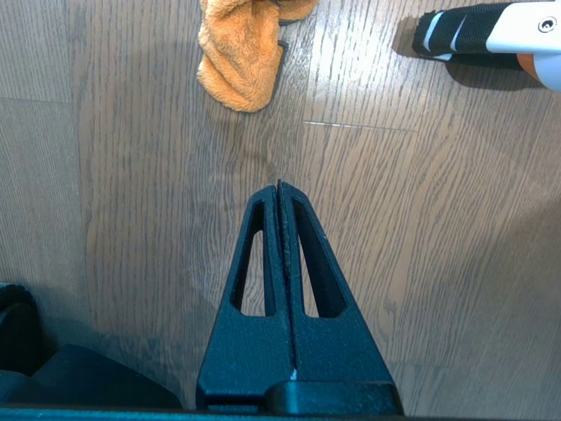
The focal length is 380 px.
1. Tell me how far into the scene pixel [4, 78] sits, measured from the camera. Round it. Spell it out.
thirty-seven centimetres
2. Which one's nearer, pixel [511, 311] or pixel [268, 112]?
pixel [268, 112]
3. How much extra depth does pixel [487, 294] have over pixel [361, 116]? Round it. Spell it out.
nine centimetres
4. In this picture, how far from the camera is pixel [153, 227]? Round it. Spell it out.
forty-four centimetres
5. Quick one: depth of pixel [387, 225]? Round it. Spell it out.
forty-five centimetres
